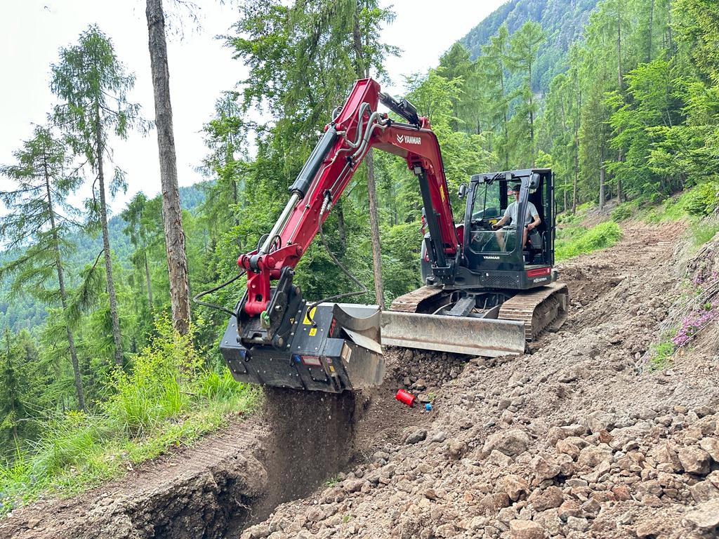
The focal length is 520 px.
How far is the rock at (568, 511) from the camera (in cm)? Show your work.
Edges: (558, 513), (580, 506)
True size ≈ 11.9 cm
Size in the image = sqrt((580 - 558)^2 + (513 - 506)^2) = 23 px
Distance = focal length * true size / size in the image = 520 * 11.9 / 23 = 269.0 cm
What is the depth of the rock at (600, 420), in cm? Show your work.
Edges: (585, 422), (615, 422)
True size ≈ 20.4 cm
Size in the image = 615 - 585 = 30 px
Distance = focal length * true size / size in the image = 520 * 20.4 / 30 = 353.6 cm
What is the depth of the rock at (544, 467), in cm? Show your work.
Edges: (531, 468), (560, 468)
True size ≈ 17.0 cm
Size in the image = 560 - 531 = 29 px
Distance = focal length * true size / size in the image = 520 * 17.0 / 29 = 304.8 cm
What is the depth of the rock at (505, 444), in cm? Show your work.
Edges: (481, 451), (529, 438)
True size ≈ 35.7 cm
Size in the image = sqrt((529 - 481)^2 + (451 - 438)^2) = 50 px
Distance = focal length * true size / size in the image = 520 * 35.7 / 50 = 371.3 cm
